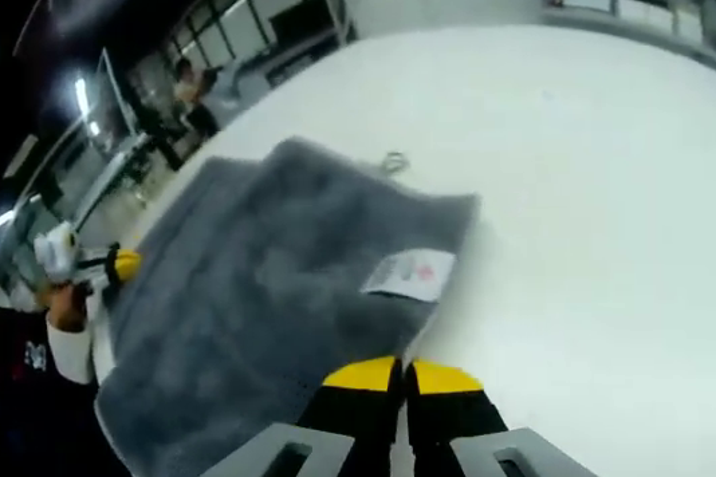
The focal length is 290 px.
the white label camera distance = 6 inches.
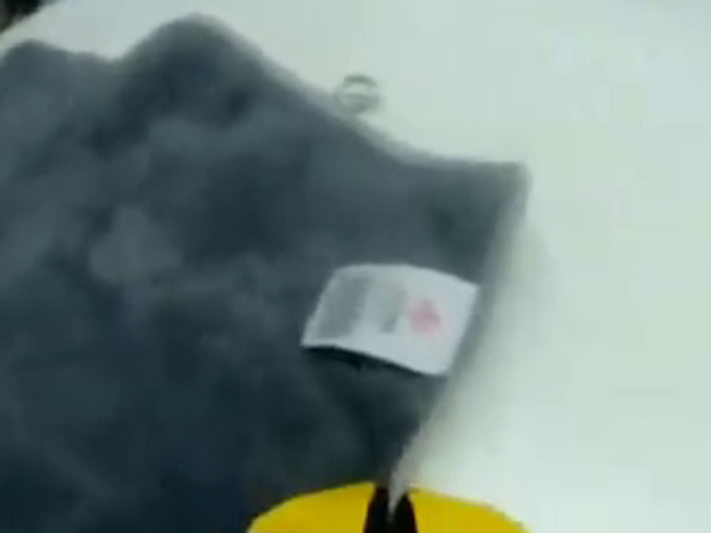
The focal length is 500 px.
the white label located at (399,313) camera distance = 6 inches.
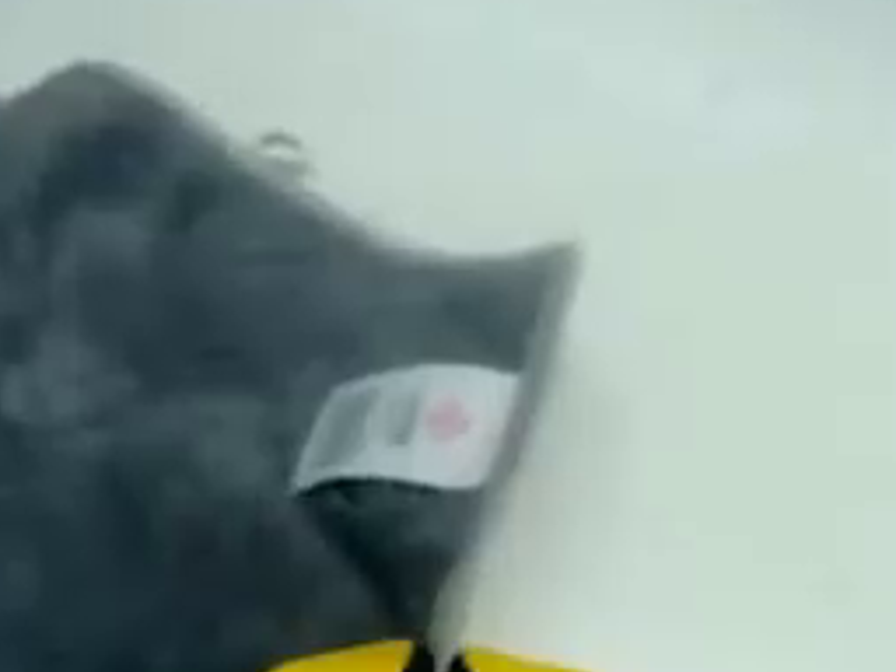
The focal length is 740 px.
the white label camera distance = 5 inches.
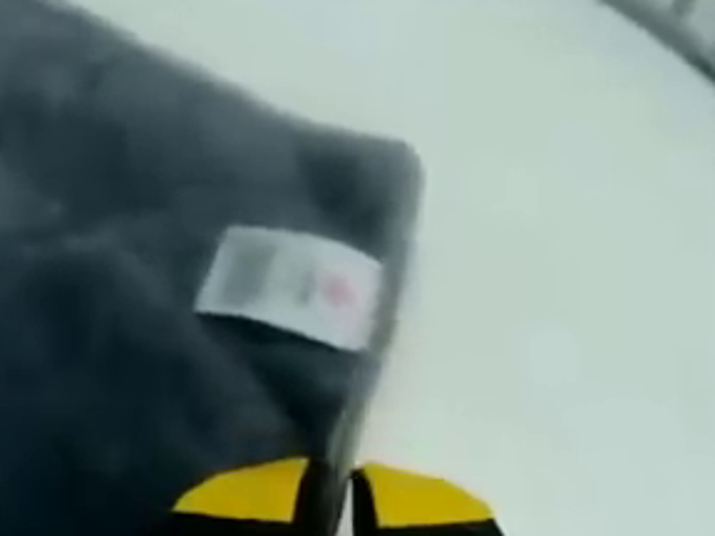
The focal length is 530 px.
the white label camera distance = 6 inches.
